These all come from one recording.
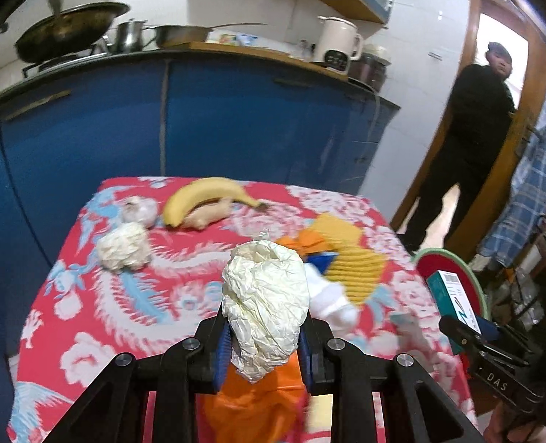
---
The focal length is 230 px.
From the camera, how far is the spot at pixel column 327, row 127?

82.2 centimetres

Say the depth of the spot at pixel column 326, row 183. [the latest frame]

108.7 centimetres

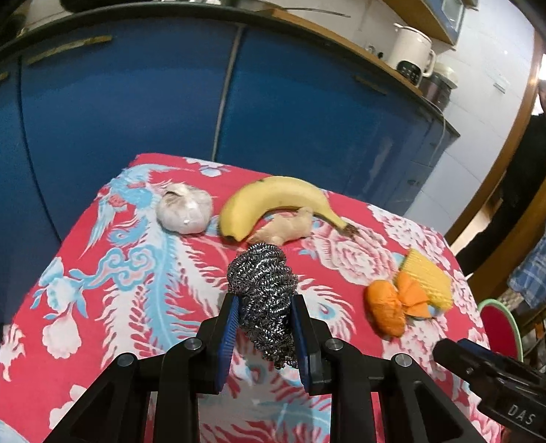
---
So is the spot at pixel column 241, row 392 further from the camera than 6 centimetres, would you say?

yep

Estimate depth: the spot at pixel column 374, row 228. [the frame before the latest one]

40.3 centimetres

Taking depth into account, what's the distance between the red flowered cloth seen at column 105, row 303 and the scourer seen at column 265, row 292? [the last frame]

12.7 centimetres

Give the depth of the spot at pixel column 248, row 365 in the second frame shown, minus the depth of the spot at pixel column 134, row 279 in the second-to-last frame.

-8.7 centimetres

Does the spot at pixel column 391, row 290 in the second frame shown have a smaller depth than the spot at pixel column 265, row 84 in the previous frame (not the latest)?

yep

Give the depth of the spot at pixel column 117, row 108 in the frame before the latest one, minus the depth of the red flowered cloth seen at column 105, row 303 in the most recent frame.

21.0 centimetres

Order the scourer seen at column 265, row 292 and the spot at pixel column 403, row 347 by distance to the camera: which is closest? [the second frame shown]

the scourer seen at column 265, row 292

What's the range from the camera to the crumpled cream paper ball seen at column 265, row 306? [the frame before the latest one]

8.9 centimetres

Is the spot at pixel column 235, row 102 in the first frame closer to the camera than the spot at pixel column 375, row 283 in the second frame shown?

nope

